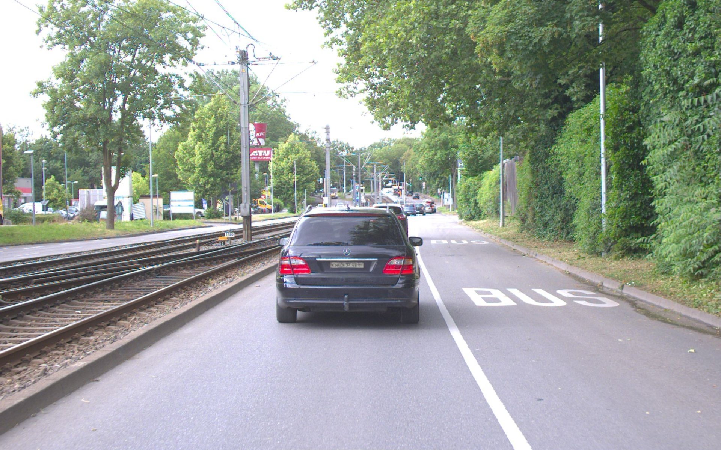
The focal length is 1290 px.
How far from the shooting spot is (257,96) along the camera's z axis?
5162 centimetres

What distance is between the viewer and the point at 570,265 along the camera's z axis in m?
30.8

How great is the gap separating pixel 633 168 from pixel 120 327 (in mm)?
16315

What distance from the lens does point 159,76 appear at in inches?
3021

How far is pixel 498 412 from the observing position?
954 cm

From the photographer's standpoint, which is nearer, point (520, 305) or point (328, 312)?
point (328, 312)

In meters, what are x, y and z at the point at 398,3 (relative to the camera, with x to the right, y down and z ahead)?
(1.38, -7.38, 43.98)

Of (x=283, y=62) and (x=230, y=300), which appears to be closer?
(x=230, y=300)

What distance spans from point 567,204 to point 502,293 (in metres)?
19.7

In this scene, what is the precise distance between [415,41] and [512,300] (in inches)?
698

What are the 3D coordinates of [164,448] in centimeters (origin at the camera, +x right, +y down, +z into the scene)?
(-120, 140, 795)

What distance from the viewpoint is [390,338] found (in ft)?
47.6

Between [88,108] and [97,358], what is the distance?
64876 mm

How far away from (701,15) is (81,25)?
61.7 metres

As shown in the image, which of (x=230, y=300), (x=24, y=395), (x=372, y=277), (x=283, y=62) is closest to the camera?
(x=24, y=395)

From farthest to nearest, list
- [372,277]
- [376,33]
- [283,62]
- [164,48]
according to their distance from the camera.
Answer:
[164,48], [283,62], [376,33], [372,277]

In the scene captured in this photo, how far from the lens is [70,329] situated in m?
15.6

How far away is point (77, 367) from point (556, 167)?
108 feet

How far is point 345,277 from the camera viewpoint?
47.9 ft

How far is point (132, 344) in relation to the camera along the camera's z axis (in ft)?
40.9

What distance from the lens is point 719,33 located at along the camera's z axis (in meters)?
17.9

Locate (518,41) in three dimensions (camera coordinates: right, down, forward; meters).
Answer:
(2.76, -3.08, 22.25)

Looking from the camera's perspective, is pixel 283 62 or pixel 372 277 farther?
pixel 283 62
